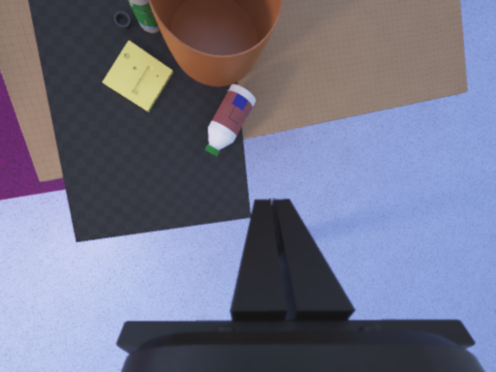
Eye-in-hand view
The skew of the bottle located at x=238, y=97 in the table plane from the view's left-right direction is 61°.
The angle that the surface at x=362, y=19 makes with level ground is 0°.
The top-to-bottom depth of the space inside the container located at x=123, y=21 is 12 mm.
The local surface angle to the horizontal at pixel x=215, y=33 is 0°.
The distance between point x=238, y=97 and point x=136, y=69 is 232 mm.
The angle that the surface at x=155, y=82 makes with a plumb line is 89°.
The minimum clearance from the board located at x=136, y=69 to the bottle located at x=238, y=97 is 126 mm.
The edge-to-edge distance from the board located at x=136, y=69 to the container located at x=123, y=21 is 22 mm.
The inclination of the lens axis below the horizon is 79°.
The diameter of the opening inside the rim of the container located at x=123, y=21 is 23 mm.
